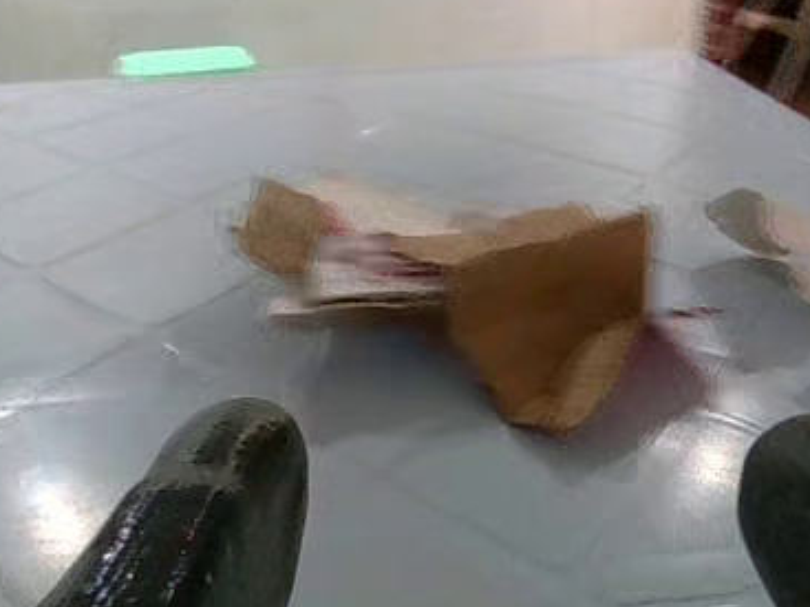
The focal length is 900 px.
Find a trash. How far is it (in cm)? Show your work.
Position in the image: (537, 294)
Edges: (294, 288), (641, 327)
Apparent span = √((641 - 294)² + (327 - 288)²) = 349 px
Actual span ≈ 14.0 cm
Depth = focal length · actual span / apparent span = 900 · 14.0 / 349 = 36.1 cm
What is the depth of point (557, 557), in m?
0.259
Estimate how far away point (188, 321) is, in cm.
39.5
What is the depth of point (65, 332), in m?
0.386
